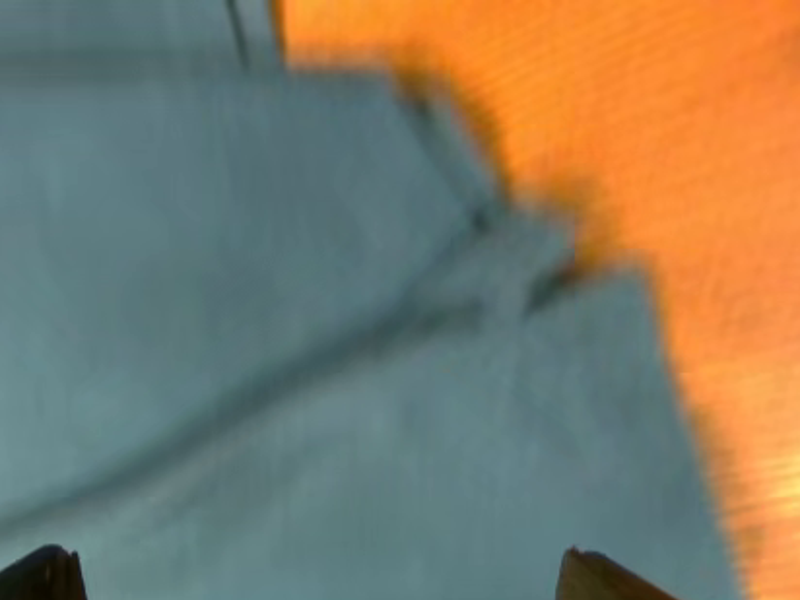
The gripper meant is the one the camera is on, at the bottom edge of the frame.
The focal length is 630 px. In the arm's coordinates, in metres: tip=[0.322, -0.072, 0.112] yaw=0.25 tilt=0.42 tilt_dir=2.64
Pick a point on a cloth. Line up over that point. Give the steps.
Cloth: pixel (146, 313)
Going straight down, the gripper lands at: (437, 401)
Error right in the image ≈ -0.113 m
Error up in the image ≈ 0.026 m
Image right, in the arm's axes = (cos(yaw), sin(yaw)) = (cos(0.25), sin(0.25)) = (0.969, 0.247)
Image up, in the arm's axes = (-sin(yaw), cos(yaw)) = (-0.247, 0.969)
Move = error right * image right + error up * image up = -0.113 * (0.969, 0.247) + 0.026 * (-0.247, 0.969) = (-0.116, -0.003) m
Target = tip + move = (0.322, -0.072) + (-0.116, -0.003) = (0.206, -0.075) m
Distance to move = sqrt((-0.116)^2 + (-0.003)^2) = 0.116 m
Lined up before the move (within 0.02 m)? 0.116 >= 0.02, so no
